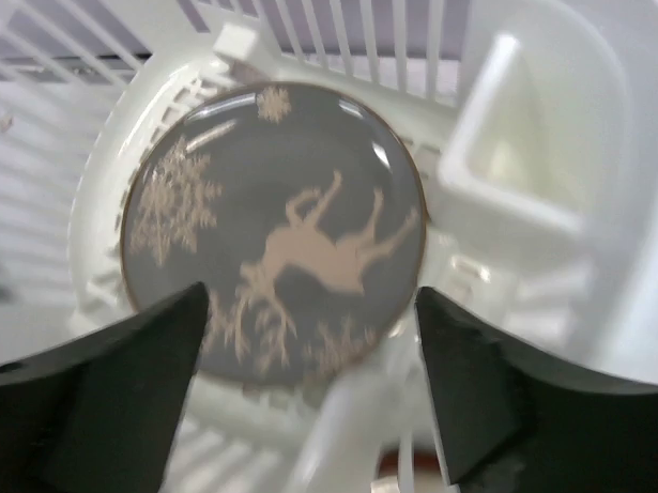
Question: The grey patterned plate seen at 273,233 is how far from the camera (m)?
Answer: Around 0.294 m.

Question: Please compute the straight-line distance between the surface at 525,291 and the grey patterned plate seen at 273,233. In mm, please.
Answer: ~174 mm

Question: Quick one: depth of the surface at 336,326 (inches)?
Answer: 10.6 in or so.

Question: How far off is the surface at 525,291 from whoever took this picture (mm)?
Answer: The surface at 525,291 sits about 274 mm away.

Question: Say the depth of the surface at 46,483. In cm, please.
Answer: Depth: 6.8 cm.

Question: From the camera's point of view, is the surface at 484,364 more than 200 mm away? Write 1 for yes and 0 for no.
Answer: 0

